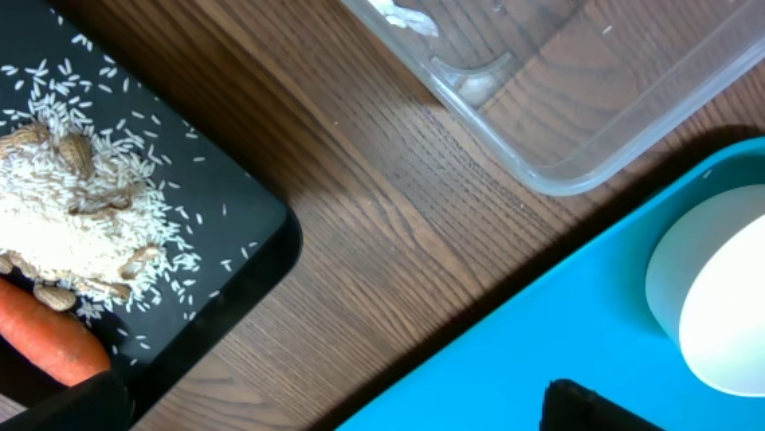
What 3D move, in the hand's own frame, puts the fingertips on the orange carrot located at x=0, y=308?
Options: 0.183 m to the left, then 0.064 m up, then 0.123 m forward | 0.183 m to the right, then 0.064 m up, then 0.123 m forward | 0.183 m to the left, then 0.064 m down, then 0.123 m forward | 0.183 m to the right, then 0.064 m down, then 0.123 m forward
0.183 m to the left, then 0.064 m down, then 0.123 m forward
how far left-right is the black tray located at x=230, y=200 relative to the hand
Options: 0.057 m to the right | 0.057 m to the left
0.057 m to the left
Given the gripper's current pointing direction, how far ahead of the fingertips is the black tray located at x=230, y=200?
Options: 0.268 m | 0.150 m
0.150 m
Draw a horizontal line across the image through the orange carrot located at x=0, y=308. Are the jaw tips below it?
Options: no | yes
yes
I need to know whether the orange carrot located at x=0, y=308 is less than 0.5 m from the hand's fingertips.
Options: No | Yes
Yes
